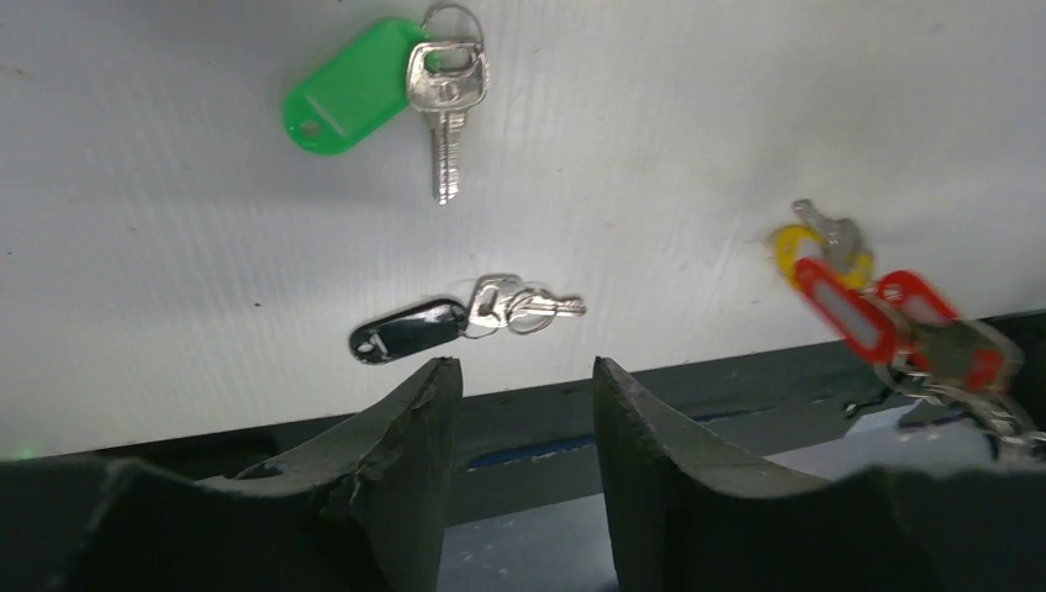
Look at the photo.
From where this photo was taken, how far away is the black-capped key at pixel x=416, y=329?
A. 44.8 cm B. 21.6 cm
B
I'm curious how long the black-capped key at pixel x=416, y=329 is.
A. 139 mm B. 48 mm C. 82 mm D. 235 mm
B
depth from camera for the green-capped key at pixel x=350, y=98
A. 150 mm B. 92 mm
A
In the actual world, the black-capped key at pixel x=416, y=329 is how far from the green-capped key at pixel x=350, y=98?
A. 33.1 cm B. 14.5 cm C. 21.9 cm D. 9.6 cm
D
